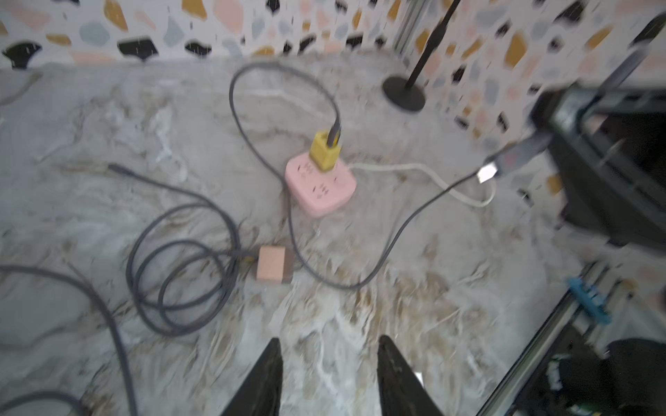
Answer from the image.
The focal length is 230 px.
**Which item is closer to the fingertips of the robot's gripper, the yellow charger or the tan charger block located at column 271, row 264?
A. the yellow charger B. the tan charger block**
B. the tan charger block

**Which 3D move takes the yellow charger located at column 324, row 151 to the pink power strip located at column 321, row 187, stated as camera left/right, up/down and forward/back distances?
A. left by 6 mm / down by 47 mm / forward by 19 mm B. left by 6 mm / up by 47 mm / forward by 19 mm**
A. left by 6 mm / down by 47 mm / forward by 19 mm

